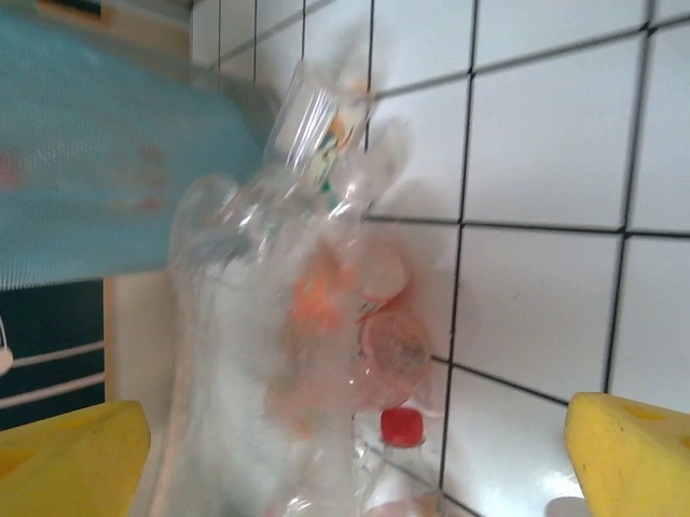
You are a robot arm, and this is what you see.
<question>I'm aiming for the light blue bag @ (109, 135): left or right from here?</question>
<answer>left</answer>
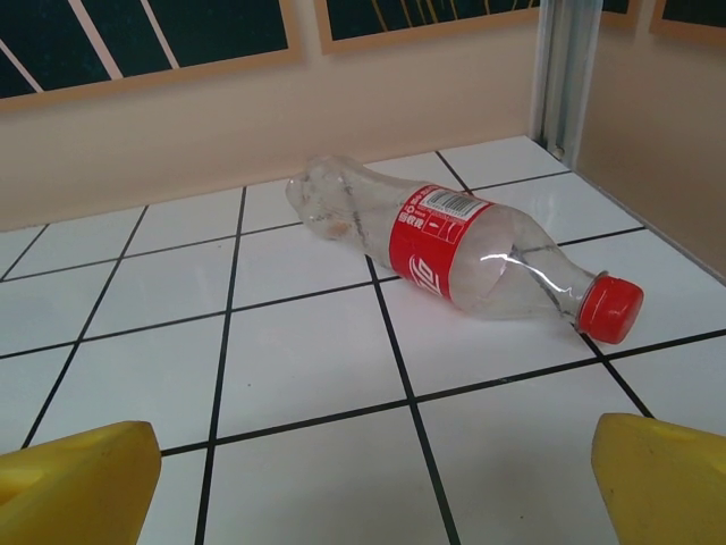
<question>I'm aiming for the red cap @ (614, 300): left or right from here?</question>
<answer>right</answer>
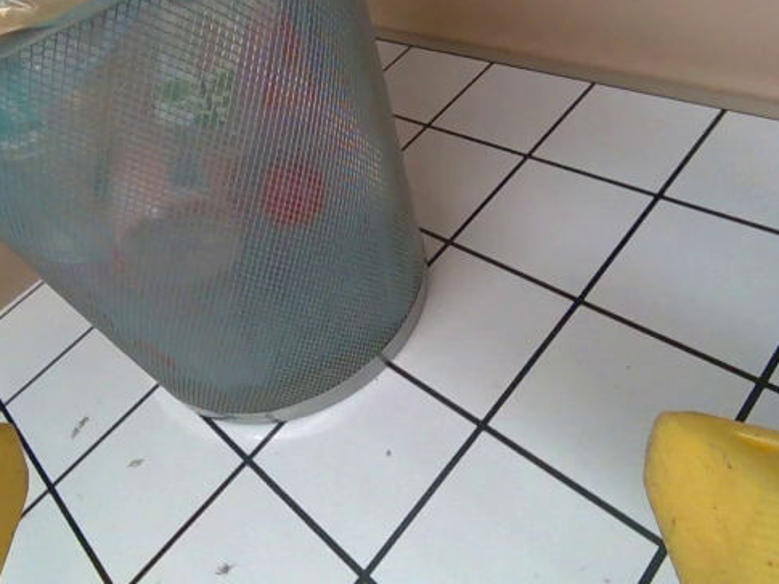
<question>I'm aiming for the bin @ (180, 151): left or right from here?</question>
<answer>left</answer>
